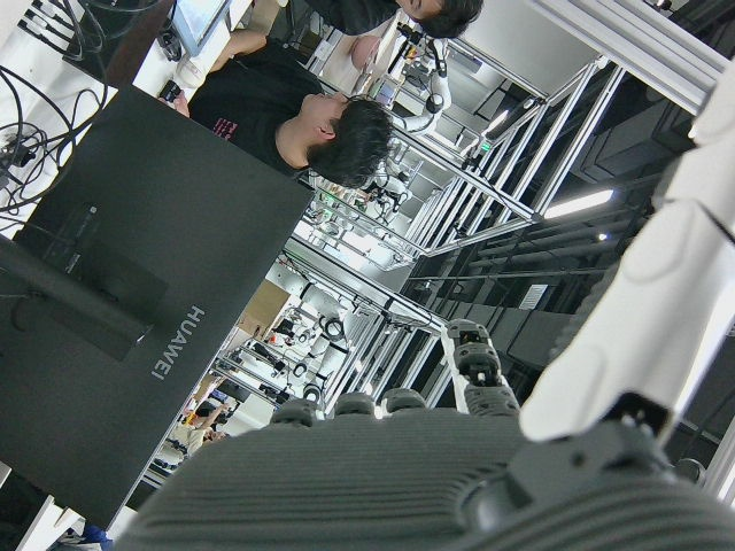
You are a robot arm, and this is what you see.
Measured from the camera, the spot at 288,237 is 729 millimeters away.
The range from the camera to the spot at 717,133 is 84 millimeters.
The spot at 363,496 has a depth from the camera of 82 millimeters.
